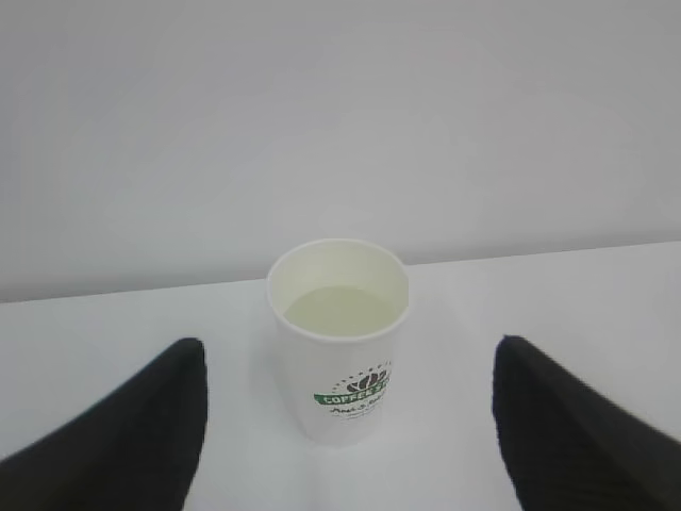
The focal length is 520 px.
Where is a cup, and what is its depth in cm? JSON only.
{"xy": [338, 341], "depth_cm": 26.7}
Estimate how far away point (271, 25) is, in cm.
36.3
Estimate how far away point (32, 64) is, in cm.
35.7
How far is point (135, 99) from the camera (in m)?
0.384
